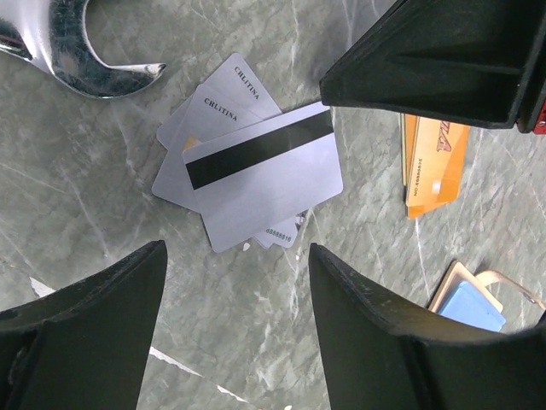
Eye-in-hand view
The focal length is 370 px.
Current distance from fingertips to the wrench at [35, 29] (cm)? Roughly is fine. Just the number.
11

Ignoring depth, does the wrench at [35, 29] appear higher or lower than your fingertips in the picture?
higher

